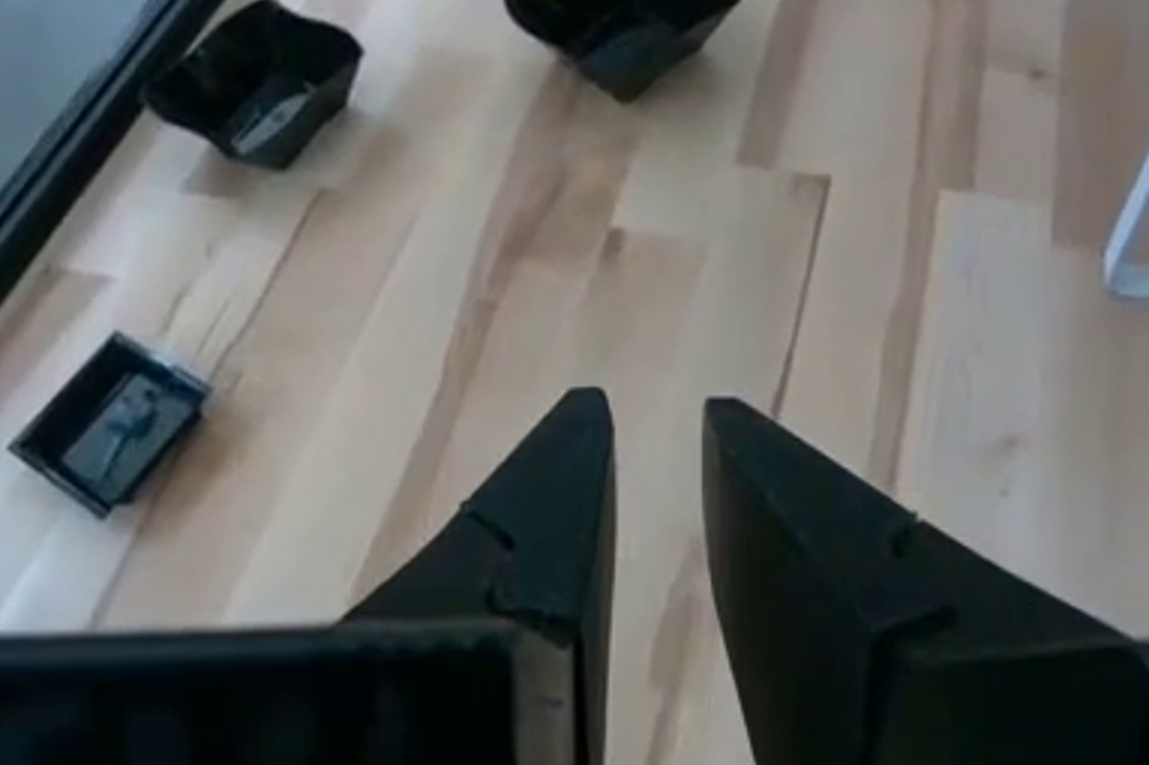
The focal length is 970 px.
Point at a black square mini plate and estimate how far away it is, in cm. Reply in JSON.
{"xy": [118, 418], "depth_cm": 40.1}
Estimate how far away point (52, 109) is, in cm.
198.3
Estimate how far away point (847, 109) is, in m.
0.437
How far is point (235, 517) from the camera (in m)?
0.370
